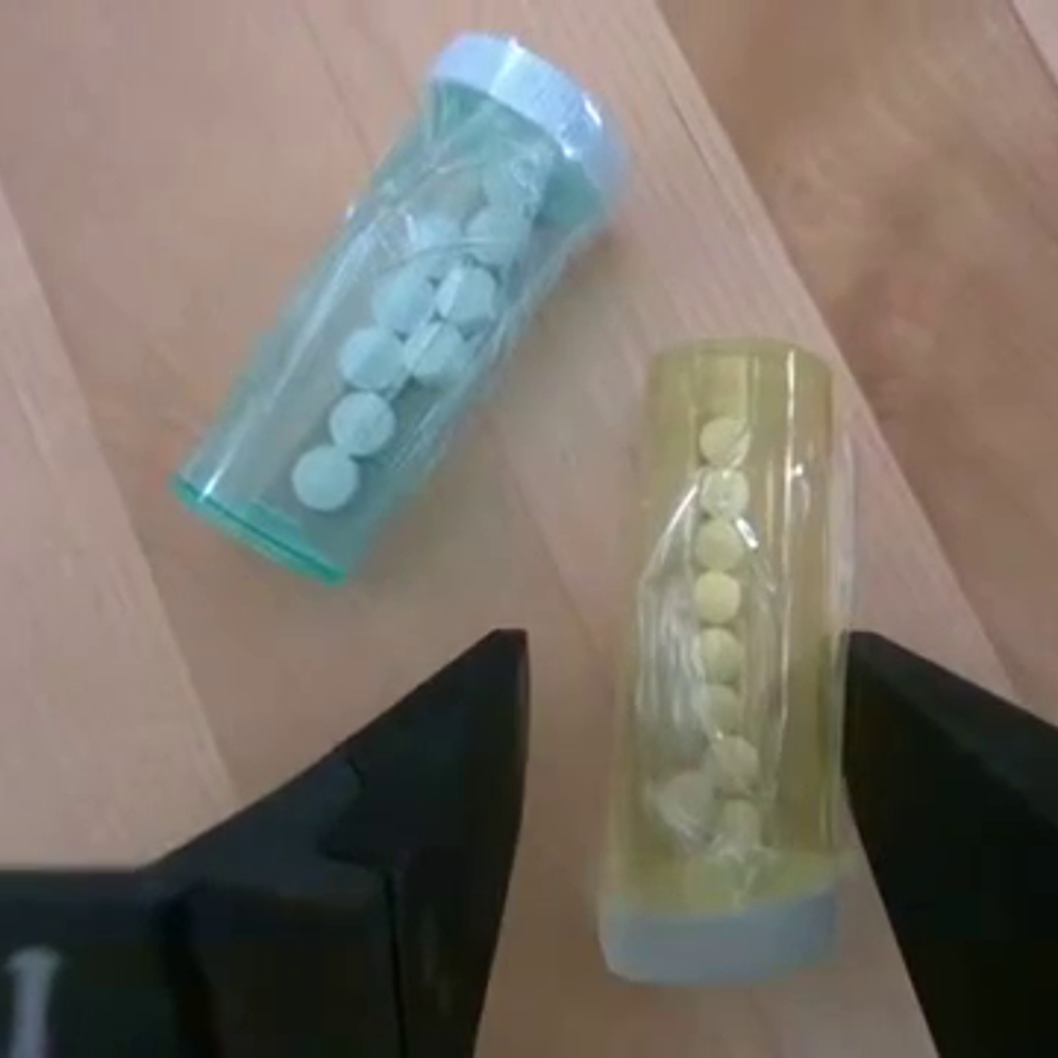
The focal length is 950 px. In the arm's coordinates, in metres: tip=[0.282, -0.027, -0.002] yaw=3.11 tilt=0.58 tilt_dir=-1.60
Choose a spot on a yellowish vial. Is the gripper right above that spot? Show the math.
Yellowish vial: at (715, 692)
Spot straight below the gripper: (696, 687)
Offset right in the picture ≈ 0.002 m
Offset up in the picture ≈ -0.001 m
Picture right, in the arm's axes = (cos(yaw), sin(yaw)) = (cos(3.11), sin(3.11)) = (-1.000, 0.032)
Picture up, in the arm's axes = (-sin(yaw), cos(yaw)) = (-0.032, -1.000)
Move = offset right × picture right + offset up × picture up = 0.002 × (-1.000, 0.032) + (-0.001) × (-0.032, -1.000) = (-0.002, 0.001) m
New position = tip + move = (0.282, -0.027) + (-0.002, 0.001) = (0.280, -0.026) m
Distance to move = √((-0.002)² + 0.001²) = 0.002 m
Lined up (within 0.02 m)? 0.002 < 0.02, so yes
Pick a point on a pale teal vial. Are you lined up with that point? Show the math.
Pale teal vial: at (401, 304)
Spot straight below the gripper: (696, 687)
Offset right in the picture ≈ -0.033 m
Offset up in the picture ≈ 0.041 m
Picture right, in the arm's axes = (cos(yaw), sin(yaw)) = (cos(3.11), sin(3.11)) = (-1.000, 0.032)
Picture up, in the arm's axes = (-sin(yaw), cos(yaw)) = (-0.032, -1.000)
Move = offset right × picture right + offset up × picture up = -0.033 × (-1.000, 0.032) + 0.041 × (-0.032, -1.000) = (0.032, -0.042) m
New position = tip + move = (0.282, -0.027) + (0.032, -0.042) = (0.314, -0.069) m
Distance to move = √(0.032² + (-0.042)²) = 0.053 m
Lined up (within 0.02 m)? 0.053 ≥ 0.02, so no
